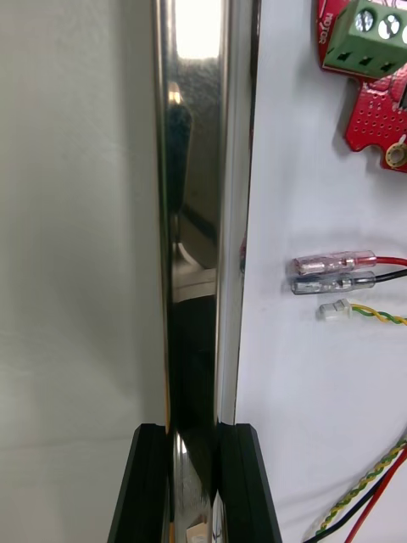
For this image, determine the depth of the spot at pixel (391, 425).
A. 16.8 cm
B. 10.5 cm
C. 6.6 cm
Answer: A
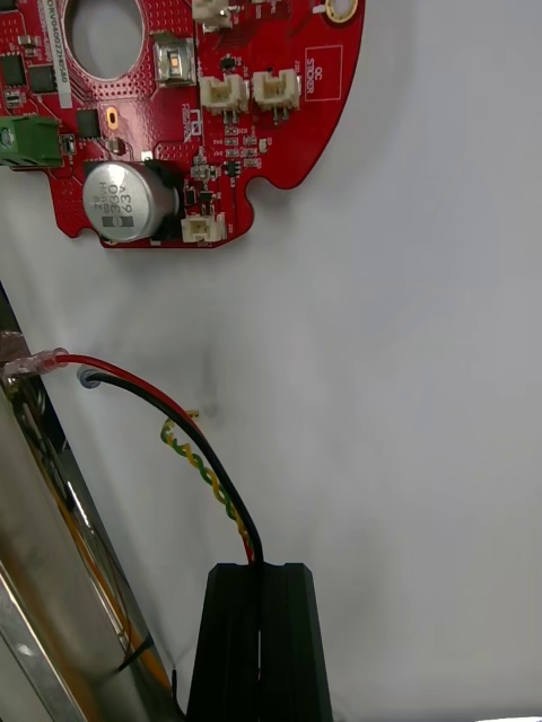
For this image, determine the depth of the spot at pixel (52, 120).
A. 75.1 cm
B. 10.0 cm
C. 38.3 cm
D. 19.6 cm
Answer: B
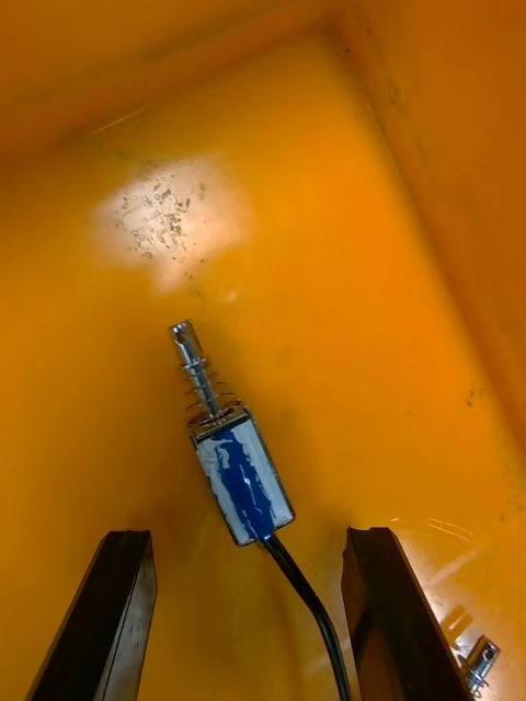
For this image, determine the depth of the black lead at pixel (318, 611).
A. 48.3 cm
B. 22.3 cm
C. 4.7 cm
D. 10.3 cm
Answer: D
